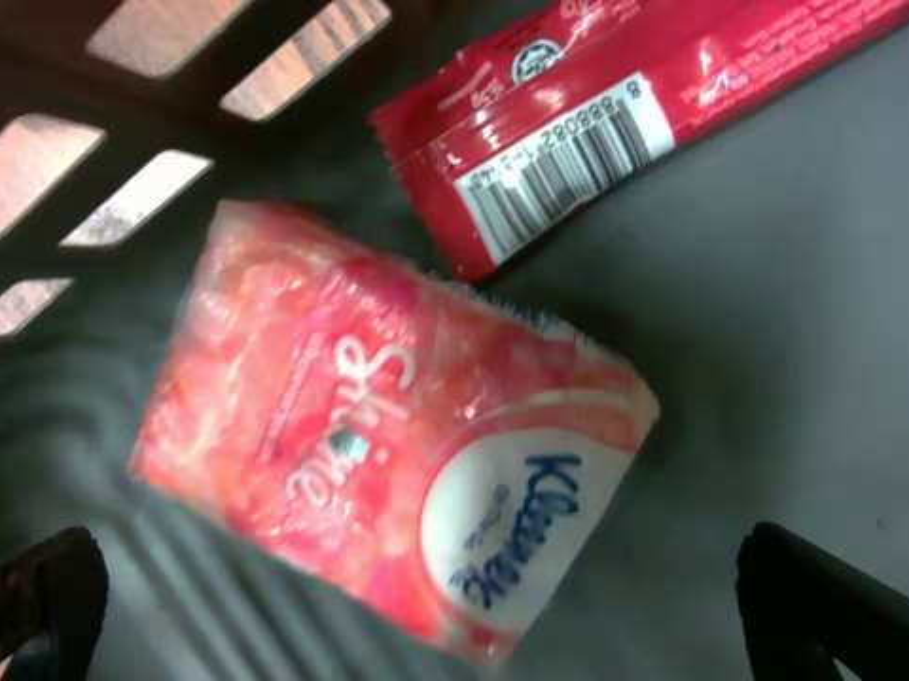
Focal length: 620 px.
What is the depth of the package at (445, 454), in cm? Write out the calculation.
Real size ≈ 7.1 cm
Endpoints: (185, 310), (588, 534)
Size in pixels = √((588 - 185)² + (534 - 310)²) = 461 px
Depth = focal length × real size / size in pixels = 620 × 7.1 / 461 = 9.5 cm
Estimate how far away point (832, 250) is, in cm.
9.8
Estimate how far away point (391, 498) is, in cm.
9.5
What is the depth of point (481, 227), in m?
0.101
